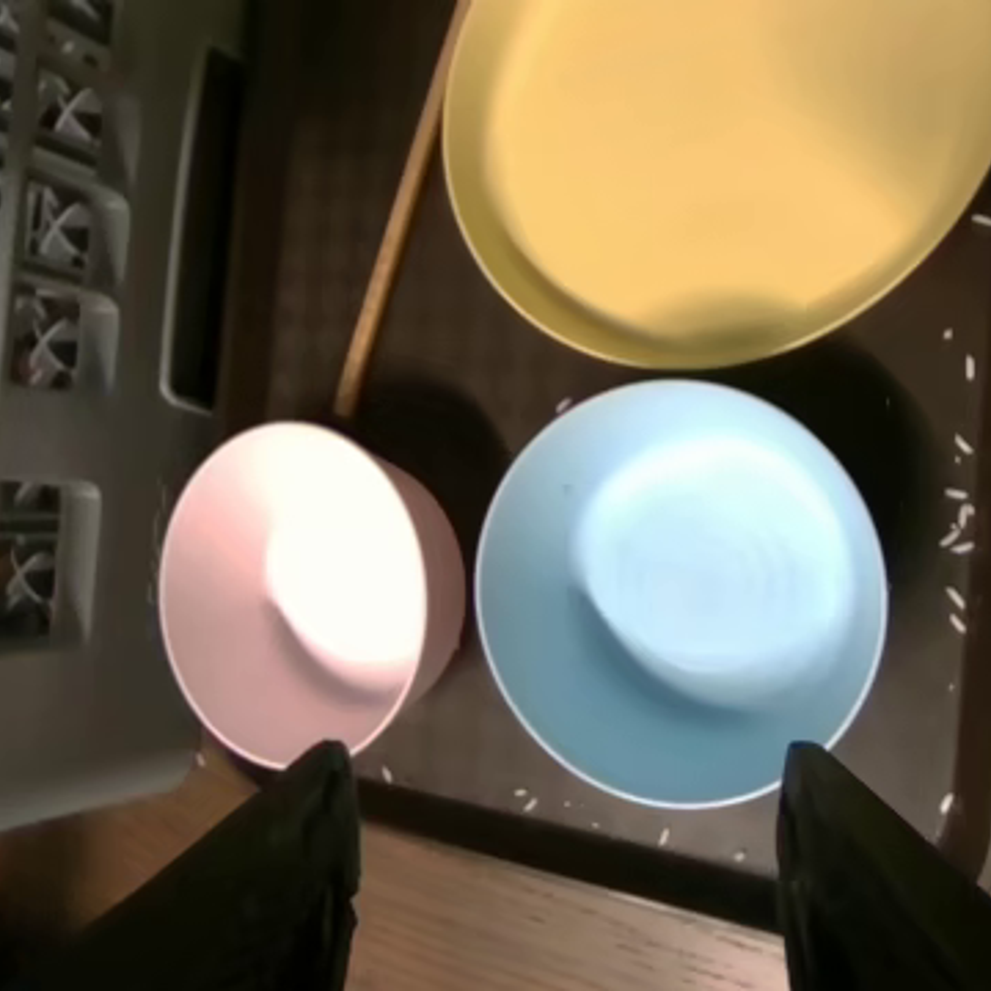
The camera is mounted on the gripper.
Operator: Verify: TCP axis passes within 50 mm of the light blue bowl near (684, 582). Answer in JSON.
Robot: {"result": false}
Operator: From fingertips to the yellow plate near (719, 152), what's the distance? Use mm. Answer in JSON.
Robot: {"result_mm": 253}
Operator: How far to the side of the end effector does the black tray near (474, 375) lie? Use mm. Answer in JSON. Positive means right.
Robot: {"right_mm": -32}
Operator: After a 100 mm push forward along its pointing axis, is the end effector still shy of the black tray near (474, 375)? Answer in JSON.
Robot: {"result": true}
Operator: Depth reading at the light blue bowl? Use mm. Answer in JSON.
Robot: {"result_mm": 293}
